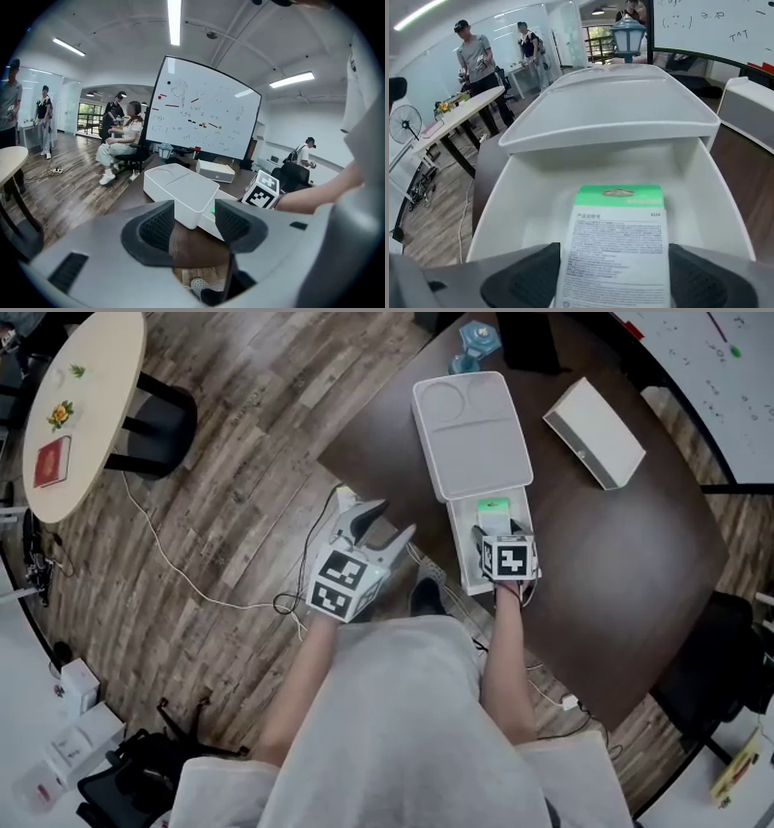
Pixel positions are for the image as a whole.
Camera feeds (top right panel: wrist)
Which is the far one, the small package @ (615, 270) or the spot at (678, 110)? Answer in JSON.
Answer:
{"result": "spot at (678, 110)"}
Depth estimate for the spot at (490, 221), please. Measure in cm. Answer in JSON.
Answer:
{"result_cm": 10.0}
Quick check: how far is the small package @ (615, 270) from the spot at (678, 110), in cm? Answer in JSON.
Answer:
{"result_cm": 13.9}
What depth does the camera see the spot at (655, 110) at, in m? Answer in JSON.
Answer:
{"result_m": 0.123}
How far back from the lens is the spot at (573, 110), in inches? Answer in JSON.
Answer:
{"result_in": 6.4}
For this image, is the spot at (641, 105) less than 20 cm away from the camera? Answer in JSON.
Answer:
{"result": true}
